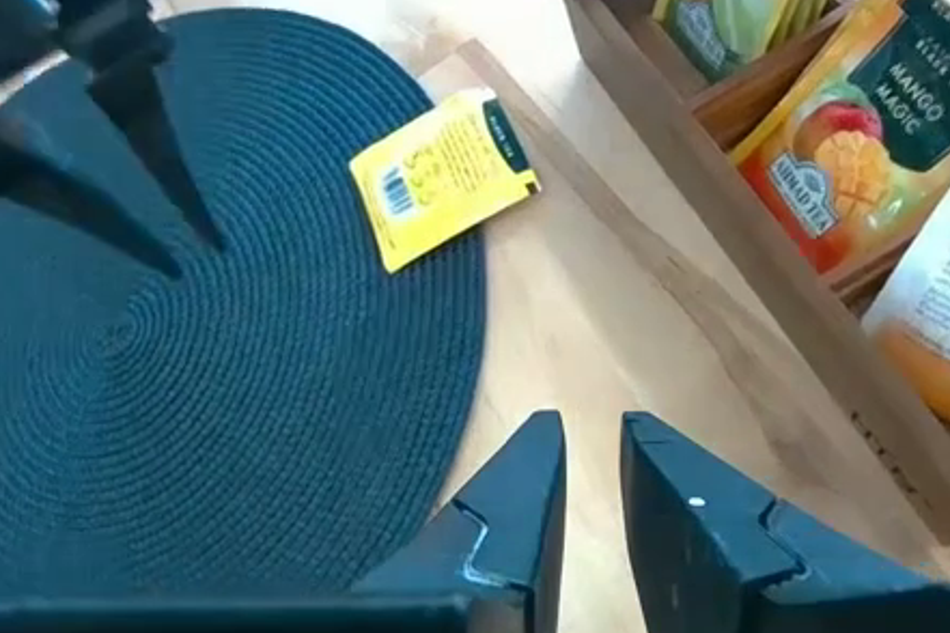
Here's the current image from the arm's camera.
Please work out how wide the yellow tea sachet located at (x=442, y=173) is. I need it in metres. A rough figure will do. Best guess: 0.07 m.
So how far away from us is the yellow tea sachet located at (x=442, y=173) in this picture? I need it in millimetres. Depth: 306 mm.
